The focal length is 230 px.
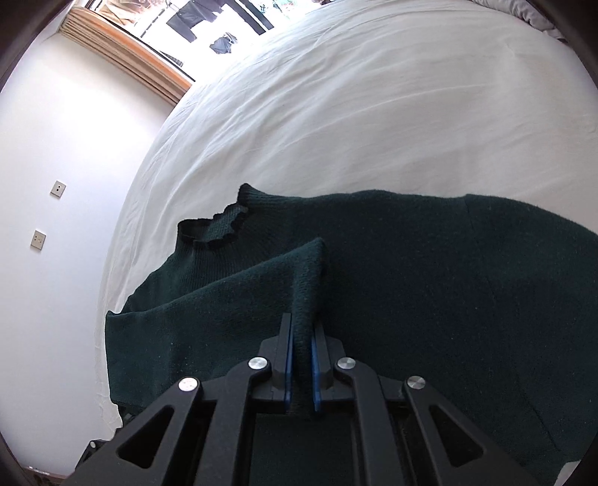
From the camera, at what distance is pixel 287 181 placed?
0.192 meters

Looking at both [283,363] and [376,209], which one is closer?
[283,363]

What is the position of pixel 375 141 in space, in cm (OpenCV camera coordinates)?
(6.1, -9.4, 15.8)

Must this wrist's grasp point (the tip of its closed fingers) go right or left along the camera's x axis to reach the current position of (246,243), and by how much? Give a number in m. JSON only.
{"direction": "left", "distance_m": 0.043}

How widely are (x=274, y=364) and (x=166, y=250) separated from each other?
273 millimetres

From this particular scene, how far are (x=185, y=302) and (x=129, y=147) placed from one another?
1841 millimetres

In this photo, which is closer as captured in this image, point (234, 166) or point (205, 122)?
point (234, 166)

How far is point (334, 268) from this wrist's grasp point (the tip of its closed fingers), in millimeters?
37

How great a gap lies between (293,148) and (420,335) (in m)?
0.192

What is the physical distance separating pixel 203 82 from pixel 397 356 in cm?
118.9

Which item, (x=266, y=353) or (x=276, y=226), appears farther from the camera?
(x=276, y=226)

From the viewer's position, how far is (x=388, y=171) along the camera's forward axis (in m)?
0.144

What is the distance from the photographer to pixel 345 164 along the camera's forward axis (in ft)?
0.542

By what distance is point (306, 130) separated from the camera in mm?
205

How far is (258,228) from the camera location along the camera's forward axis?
0.577 feet

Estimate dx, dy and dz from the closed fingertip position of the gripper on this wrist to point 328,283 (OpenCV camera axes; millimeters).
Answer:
(16, -23, 3)

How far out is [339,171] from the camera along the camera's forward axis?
166mm

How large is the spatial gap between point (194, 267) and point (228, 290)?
0.070 metres

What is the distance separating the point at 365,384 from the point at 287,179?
17.3 cm

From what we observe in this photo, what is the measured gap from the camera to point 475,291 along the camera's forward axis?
8.8cm

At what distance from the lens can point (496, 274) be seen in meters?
0.082

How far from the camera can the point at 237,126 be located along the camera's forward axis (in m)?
0.295

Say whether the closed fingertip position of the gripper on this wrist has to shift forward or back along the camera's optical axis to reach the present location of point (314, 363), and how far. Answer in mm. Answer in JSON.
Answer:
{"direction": "back", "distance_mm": 50}

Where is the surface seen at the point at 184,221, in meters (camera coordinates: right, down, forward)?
(-0.128, -0.042, 0.228)

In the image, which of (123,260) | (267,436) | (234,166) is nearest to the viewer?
(267,436)

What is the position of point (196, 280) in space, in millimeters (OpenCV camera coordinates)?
(-95, 19, 195)

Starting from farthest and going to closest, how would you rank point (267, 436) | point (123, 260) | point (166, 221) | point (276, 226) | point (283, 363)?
point (123, 260) > point (166, 221) > point (276, 226) > point (267, 436) > point (283, 363)
